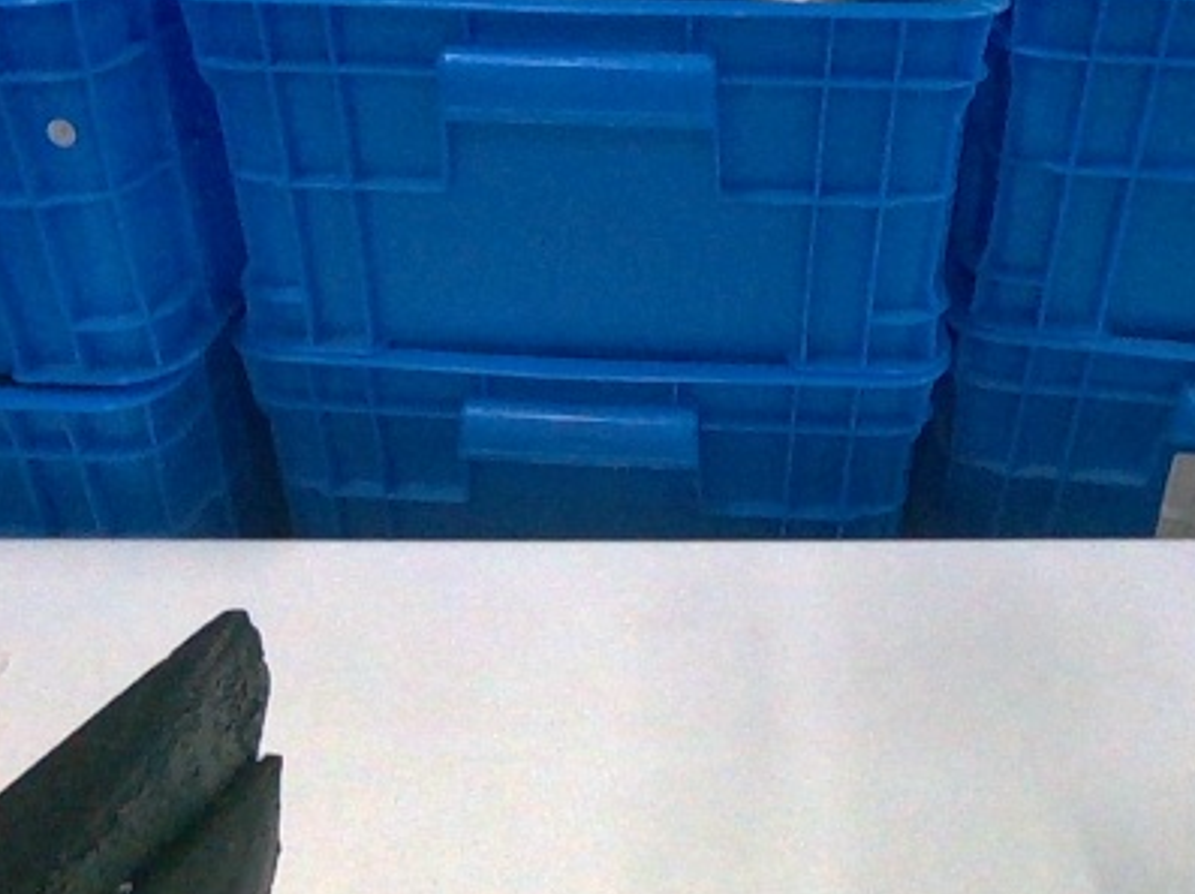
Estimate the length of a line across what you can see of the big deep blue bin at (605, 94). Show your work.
Physical span ≈ 28.8 cm
Edge pixels: (208, 80), (963, 107)
Span in pixels = √((963 - 208)² + (107 - 80)²) = 755 px
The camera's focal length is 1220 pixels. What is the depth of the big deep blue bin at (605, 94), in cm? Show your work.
Distance = focal length × physical span / span in pixels = 1220 × 28.8 / 755 = 46.5 cm
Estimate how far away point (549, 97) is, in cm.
44.6
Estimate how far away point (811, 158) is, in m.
0.471
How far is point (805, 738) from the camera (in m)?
0.415
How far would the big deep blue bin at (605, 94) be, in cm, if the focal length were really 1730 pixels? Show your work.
Distance = focal length × physical span / span in pixels = 1730 × 28.8 / 755 = 66.0 cm
